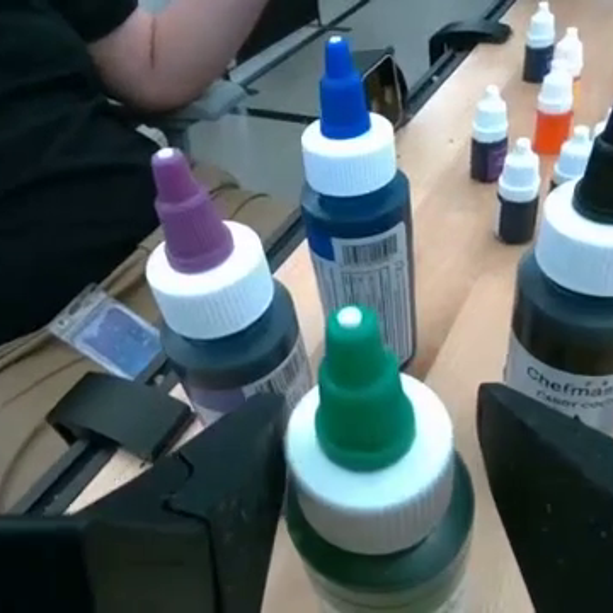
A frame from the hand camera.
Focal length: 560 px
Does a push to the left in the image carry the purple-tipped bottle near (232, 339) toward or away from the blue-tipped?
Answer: away from
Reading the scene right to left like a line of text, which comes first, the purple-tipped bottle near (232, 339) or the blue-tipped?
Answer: the blue-tipped
